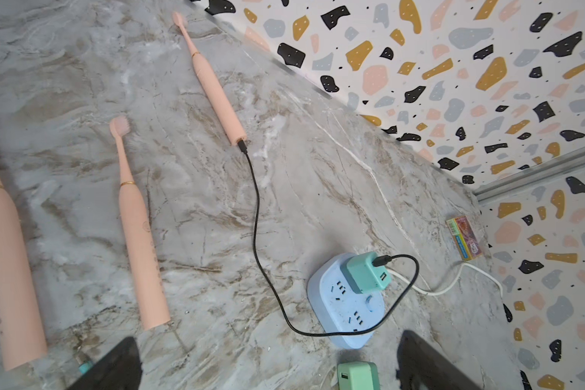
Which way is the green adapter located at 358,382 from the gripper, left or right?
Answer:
right
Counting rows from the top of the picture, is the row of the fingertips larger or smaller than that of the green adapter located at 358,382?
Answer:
Smaller.
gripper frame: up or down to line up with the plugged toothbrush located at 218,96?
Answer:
up
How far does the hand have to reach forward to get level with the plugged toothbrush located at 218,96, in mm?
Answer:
319
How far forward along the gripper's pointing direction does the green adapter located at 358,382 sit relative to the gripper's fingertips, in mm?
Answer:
117
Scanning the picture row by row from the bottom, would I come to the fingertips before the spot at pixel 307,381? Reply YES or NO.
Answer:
NO.
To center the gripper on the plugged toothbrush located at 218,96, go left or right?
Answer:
left
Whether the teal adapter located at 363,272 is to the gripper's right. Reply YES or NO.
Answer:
YES.
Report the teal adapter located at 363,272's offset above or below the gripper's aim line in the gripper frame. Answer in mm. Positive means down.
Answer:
122
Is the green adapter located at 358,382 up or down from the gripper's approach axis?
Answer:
down
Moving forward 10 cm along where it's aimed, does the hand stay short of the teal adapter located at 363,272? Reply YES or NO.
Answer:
YES.
